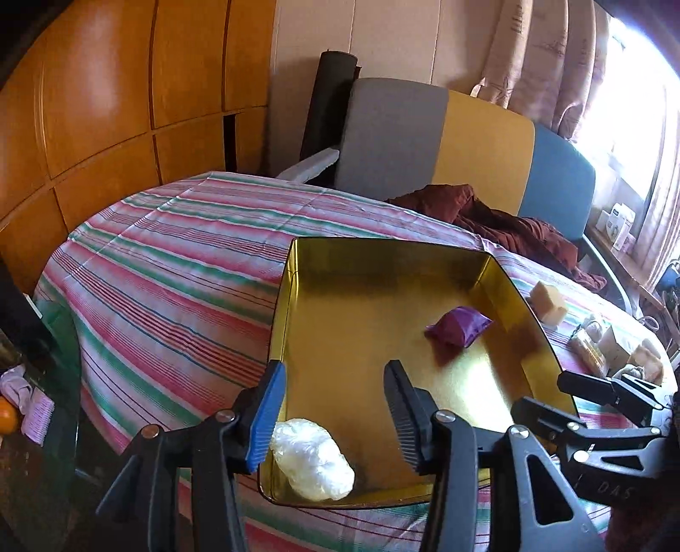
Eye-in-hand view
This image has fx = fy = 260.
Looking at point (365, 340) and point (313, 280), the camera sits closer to point (365, 340).
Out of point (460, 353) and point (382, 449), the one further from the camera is point (460, 353).
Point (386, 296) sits 32 cm from the camera.
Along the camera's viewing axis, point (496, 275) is 30 cm out.
